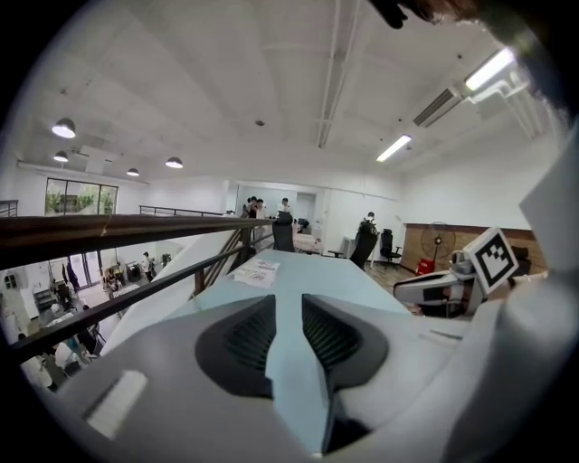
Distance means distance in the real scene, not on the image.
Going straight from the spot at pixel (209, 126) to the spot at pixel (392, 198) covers 5.67 m.
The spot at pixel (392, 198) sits 3.46 m from the camera.
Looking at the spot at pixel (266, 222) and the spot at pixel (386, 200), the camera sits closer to the spot at pixel (266, 222).
